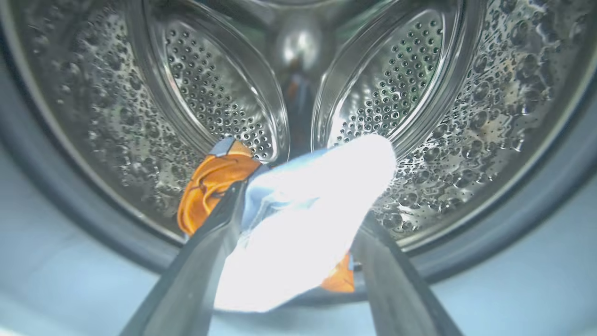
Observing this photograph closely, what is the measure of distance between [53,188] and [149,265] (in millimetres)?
82

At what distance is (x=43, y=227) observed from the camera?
0.131m

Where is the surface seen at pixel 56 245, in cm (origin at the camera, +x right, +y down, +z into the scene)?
(-14.8, 4.8, 13.4)

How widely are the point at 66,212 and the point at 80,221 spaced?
0.011 m

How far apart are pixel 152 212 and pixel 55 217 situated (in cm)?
6.7

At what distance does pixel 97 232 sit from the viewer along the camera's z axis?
159mm

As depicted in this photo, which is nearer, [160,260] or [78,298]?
[78,298]

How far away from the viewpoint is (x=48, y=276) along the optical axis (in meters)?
0.124

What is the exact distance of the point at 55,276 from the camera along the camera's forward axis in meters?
0.127

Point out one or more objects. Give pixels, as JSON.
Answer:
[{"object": "blue-and-orange clothes", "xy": [279, 197]}]

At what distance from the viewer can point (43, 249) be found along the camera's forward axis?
0.417ft

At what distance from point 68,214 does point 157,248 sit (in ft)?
0.210

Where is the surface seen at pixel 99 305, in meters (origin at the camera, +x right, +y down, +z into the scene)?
(-0.121, 0.083, 0.135)

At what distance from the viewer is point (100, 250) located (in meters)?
0.154

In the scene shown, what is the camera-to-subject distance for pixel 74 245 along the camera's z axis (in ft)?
0.470

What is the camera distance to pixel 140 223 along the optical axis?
0.622ft
